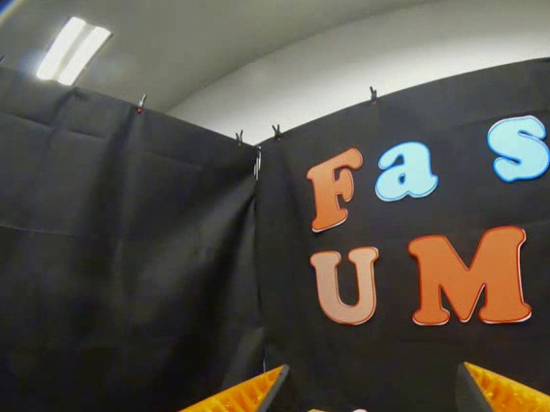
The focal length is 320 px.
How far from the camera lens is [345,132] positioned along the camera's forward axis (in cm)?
134.8

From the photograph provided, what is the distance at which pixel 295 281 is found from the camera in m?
1.326

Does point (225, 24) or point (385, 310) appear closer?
point (385, 310)

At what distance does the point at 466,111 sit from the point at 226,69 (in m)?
3.020

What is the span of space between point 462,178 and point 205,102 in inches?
131.20

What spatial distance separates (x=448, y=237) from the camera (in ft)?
2.850

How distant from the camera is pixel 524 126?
75.7 centimetres

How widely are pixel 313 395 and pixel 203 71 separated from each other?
358.8 centimetres

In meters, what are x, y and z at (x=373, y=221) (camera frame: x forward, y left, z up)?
(1.103, -0.353, -0.062)

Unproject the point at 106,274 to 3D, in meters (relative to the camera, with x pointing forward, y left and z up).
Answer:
(1.026, 0.640, -0.250)

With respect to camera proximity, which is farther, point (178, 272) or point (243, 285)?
point (243, 285)

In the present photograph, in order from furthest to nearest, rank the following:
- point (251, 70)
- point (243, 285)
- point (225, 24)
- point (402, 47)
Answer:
point (251, 70) → point (225, 24) → point (402, 47) → point (243, 285)

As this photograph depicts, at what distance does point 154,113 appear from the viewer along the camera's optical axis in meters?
1.393

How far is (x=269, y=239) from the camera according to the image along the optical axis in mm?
1500

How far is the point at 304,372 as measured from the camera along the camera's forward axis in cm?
117.9

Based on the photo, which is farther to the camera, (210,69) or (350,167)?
(210,69)

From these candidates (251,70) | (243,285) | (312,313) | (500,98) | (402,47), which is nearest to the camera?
(500,98)

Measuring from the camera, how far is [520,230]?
0.699 m

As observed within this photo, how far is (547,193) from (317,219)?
881 millimetres

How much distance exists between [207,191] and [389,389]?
122.8 cm

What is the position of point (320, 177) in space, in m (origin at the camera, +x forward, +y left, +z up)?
(1.370, -0.193, 0.140)

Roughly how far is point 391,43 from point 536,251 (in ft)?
7.340

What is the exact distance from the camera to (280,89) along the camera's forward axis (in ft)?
8.954
